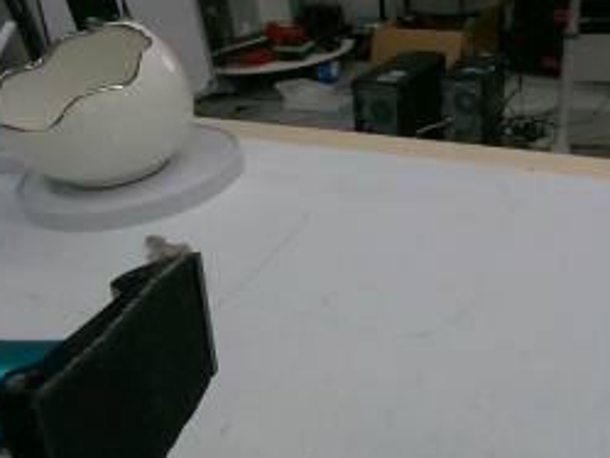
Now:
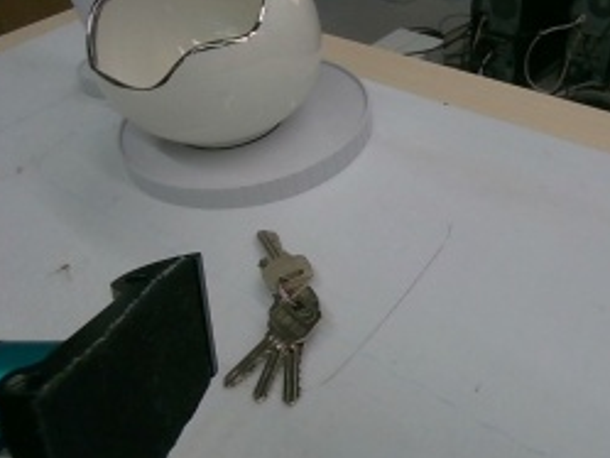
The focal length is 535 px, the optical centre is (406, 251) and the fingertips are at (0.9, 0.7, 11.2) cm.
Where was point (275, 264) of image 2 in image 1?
[160, 250]
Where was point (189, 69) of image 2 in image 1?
[78, 111]
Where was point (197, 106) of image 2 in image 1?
[87, 144]
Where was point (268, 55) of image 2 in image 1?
[147, 104]
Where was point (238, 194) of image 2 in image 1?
[128, 213]
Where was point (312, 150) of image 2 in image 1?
[191, 177]
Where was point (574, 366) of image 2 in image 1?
[399, 278]
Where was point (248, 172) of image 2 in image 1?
[137, 197]
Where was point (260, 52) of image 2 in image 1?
[140, 101]
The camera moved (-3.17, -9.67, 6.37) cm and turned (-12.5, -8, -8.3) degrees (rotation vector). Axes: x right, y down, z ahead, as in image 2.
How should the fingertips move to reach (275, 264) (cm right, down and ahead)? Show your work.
Match in image 1: (160, 250)
Lens distortion: small
Without the rotation = (160, 250) rotated by (12.5, 8, 8.3) degrees = (251, 105)
Parallax in y = 105 - 264 = -159 px
Pixels from centre = 105 - 251 = -146 px
Depth = (focal length * move down - pixels from centre * move ahead) / parallax = (535 * (-9.67) - (-146) * 6.37) / (-159) = (-5173.45 - (-930.02)) / (-159) = -4243.43 / (-159) = 26.7 cm
Right of the camera = (x - centre x) * depth / focal length = (275 - 406) * 26.7 / 535 = -6.5 cm
Down from the camera = (y - centre y) * depth / focal length = (264 - 251) * 26.7 / 535 = 0.6 cm
Offset = (right, down, depth) - fingertips = (-6.5, 0.6, 26.7) - (0.9, 0.7, 11.2) = (-7.4, -0.1, 15.5) cm
Between the fingers? no
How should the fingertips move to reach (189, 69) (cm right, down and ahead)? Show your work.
Match in image 1: (78, 111)
Lens distortion: small
Without the rotation = (78, 111) rotated by (12.5, 8, 8.3) degrees = (181, -51)
Parallax in y = -51 - 69 = -120 px
Pixels from centre = -51 - 251 = -302 px
Depth = (focal length * move down - pixels from centre * move ahead) / parallax = (535 * (-9.67) - (-302) * 6.37) / (-120) = (-5173.45 - (-1923.74)) / (-120) = -3249.71 / (-120) = 27.1 cm
Right of the camera = (x - centre x) * depth / focal length = (189 - 406) * 27.1 / 535 = -11.0 cm
Down from the camera = (y - centre y) * depth / focal length = (69 - 251) * 27.1 / 535 = -9.2 cm
Offset = (right, down, depth) - fingertips = (-11.0, -9.2, 27.1) - (0.9, 0.7, 11.2) = (-11.9, -9.9, 15.9) cm
Between the fingers? no
